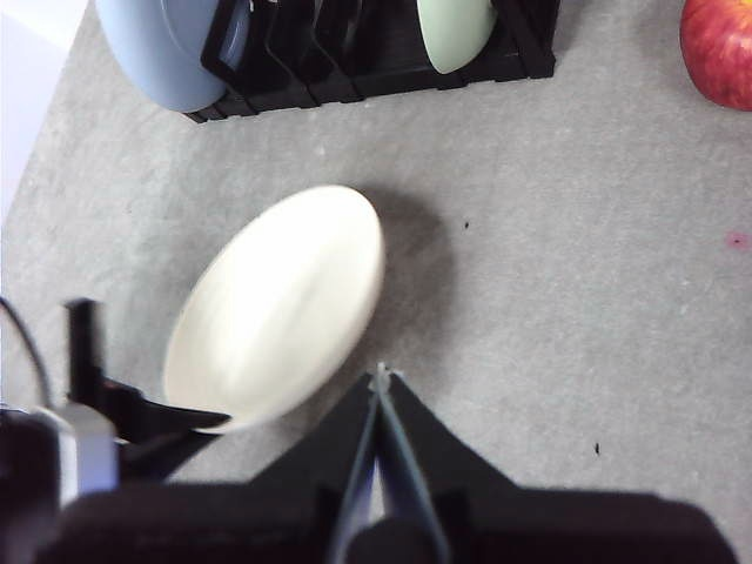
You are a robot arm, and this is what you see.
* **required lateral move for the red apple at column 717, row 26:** right
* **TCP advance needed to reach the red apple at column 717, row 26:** 18.0 centimetres
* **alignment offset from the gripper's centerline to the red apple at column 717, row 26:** 16.1 centimetres right, 9.4 centimetres up
